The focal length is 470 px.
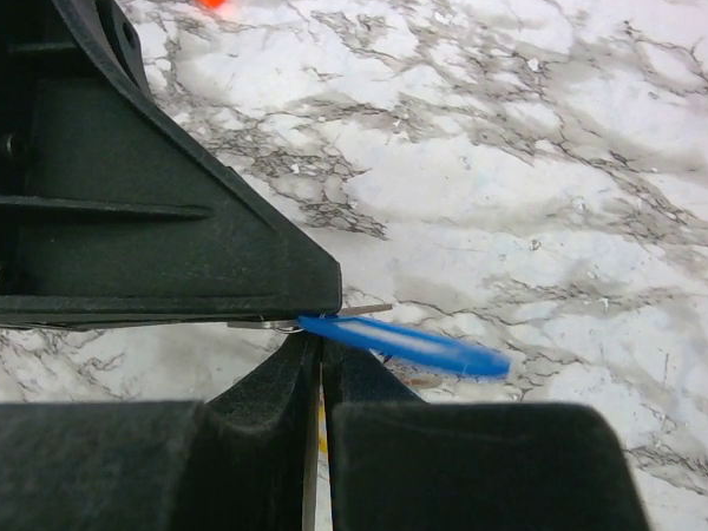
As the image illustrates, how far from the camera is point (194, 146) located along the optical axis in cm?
10.8

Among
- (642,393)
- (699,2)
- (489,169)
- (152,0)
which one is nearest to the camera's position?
(642,393)

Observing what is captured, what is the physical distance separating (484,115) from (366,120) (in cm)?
9.1

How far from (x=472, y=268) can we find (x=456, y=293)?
0.021m

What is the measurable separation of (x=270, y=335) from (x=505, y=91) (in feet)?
0.843

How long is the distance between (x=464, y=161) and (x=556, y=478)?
13.20 inches

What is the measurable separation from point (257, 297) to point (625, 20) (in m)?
0.410

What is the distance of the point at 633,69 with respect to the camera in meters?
0.355

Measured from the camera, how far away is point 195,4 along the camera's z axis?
417 millimetres

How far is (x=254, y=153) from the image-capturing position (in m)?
0.365

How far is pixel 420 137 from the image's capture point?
35.5 cm

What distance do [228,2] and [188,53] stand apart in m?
0.062

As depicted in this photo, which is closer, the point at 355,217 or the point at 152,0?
the point at 355,217

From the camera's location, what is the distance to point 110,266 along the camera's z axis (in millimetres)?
103

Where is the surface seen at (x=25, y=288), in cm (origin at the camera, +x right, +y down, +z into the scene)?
(-7.3, 0.5, 10.1)

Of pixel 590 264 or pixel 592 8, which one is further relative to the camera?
pixel 592 8

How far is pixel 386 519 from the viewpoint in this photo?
0.029 m

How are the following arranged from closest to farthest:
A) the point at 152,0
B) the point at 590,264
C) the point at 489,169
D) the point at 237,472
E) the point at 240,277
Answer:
the point at 237,472, the point at 240,277, the point at 590,264, the point at 489,169, the point at 152,0

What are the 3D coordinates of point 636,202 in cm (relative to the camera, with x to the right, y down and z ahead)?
(19.8, -4.4, 32.4)

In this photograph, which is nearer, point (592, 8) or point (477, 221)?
point (477, 221)

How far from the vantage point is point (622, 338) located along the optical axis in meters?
0.299

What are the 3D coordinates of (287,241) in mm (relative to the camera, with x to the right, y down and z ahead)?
(-15, -6, 106)

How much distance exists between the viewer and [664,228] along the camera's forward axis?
31.7 cm
